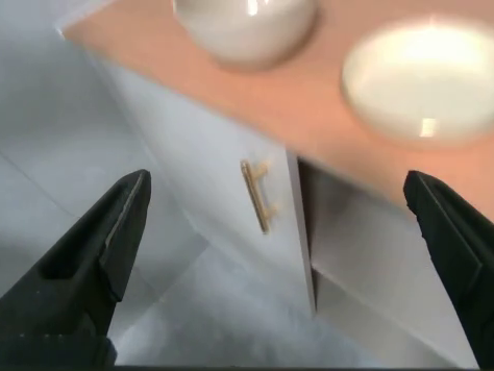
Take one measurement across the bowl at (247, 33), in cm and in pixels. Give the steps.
Real size: about 12.2 cm
Edge pixels: (189, 33), (306, 33)
Size in pixels = 306 - 189 = 117 px
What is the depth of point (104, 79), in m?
0.65
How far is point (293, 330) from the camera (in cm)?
92.6
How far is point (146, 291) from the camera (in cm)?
103.1
